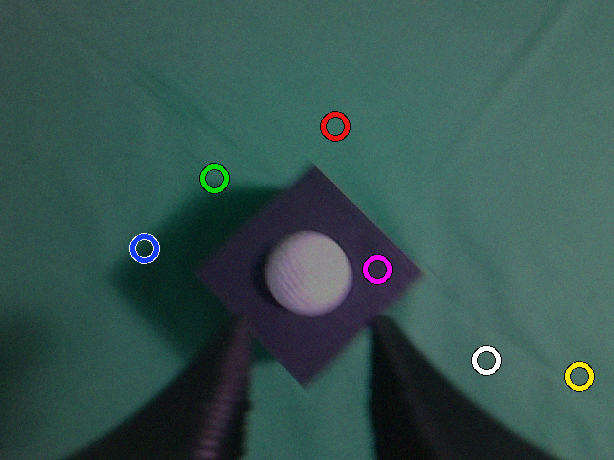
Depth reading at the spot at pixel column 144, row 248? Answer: 328 mm
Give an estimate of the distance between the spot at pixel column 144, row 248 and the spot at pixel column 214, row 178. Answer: 68 mm
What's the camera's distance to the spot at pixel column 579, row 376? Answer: 314 mm
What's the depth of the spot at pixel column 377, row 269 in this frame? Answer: 238 mm
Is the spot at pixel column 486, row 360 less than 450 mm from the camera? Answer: yes
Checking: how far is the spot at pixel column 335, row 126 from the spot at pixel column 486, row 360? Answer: 190 mm
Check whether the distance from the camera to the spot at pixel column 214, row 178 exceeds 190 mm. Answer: yes
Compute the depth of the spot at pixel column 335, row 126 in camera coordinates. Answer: 334 mm
